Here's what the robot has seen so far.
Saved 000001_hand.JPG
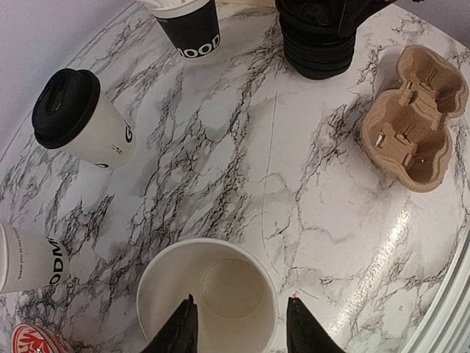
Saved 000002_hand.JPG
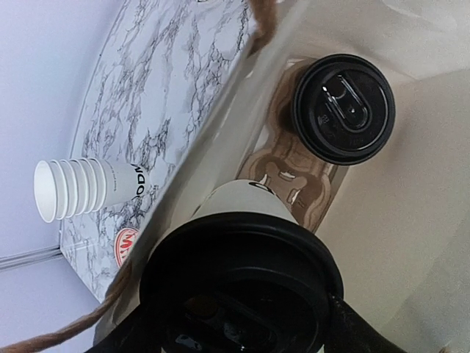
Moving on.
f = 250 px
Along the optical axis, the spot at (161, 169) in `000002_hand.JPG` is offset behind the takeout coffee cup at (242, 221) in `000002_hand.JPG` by 342mm.
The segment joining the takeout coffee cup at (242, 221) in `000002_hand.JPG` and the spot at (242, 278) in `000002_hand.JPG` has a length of 20mm.
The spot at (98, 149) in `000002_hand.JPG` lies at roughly 513mm from the camera.
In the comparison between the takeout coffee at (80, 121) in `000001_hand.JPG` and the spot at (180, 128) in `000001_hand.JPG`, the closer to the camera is the takeout coffee at (80, 121) in `000001_hand.JPG`.
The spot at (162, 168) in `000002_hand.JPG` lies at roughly 424mm from the camera.
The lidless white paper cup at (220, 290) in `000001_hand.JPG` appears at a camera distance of 233mm.
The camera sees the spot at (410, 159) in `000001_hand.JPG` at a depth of 238mm.
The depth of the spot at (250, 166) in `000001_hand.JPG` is 268mm.
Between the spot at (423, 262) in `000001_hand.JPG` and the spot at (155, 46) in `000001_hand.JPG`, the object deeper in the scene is the spot at (155, 46) in `000001_hand.JPG`.
